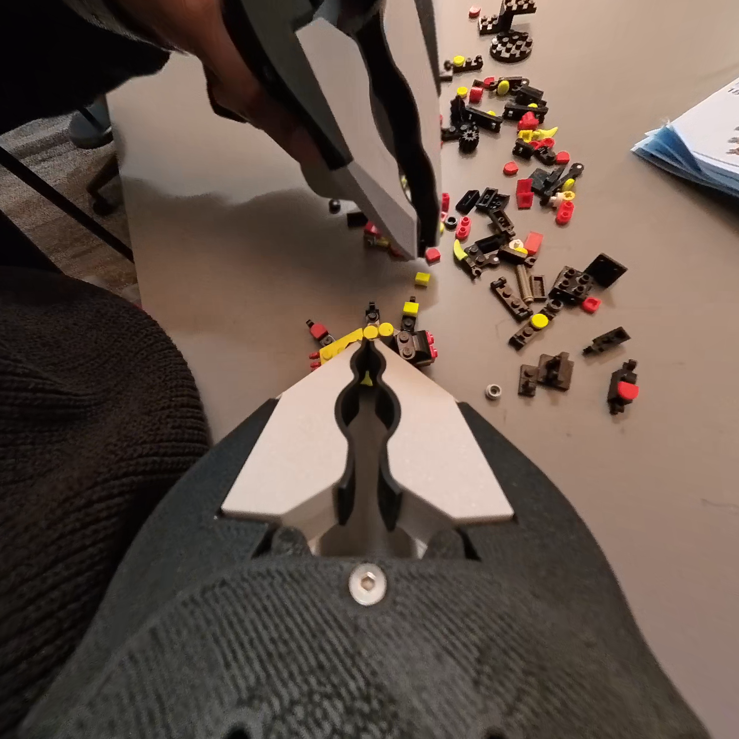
How far off is the small yellow tile located at (422, 278) from whoever took this picture? No need to be exact. -> ~19 cm
If I'm looking through this camera, how far away is the black-and-yellow assembly located at (415, 340)? No need to be exact. -> ~16 cm
Please tell me the depth of the surface at (13, 371) as seen from the camera. No need to be exact. -> ~13 cm
Along the viewing direction, how far away is the surface at (574, 462)? No need to be exact. -> ~15 cm
How much distance separates the camera from the surface at (284, 652)? No need to be exact. -> ~4 cm
what depth is the surface at (52, 208) at
No need to be exact. -> ~122 cm
depth of the surface at (286, 345)
No need to be exact. -> ~19 cm
Which has the larger depth value, the surface at (572, 54) or the surface at (415, 507)? -> the surface at (572, 54)
